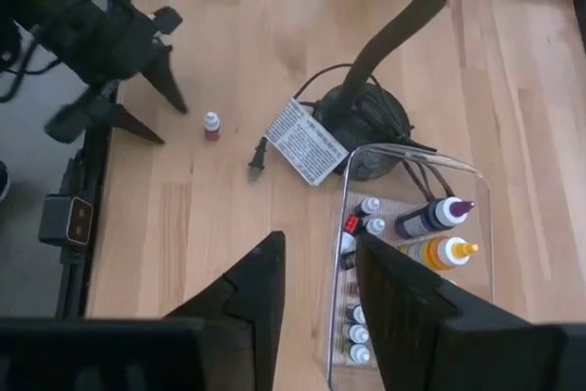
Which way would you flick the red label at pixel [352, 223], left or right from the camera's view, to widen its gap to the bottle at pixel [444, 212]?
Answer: Left
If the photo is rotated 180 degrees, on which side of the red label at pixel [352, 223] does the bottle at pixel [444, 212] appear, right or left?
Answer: Left
